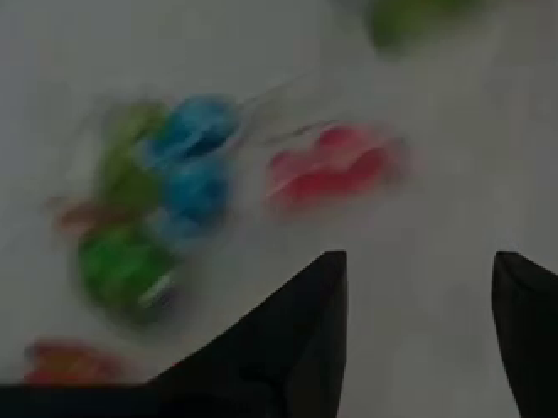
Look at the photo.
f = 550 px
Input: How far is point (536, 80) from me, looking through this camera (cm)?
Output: 22.9 cm.
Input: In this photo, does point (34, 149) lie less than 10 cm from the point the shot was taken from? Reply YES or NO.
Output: NO.
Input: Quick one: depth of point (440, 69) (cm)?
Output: 23.5 cm.
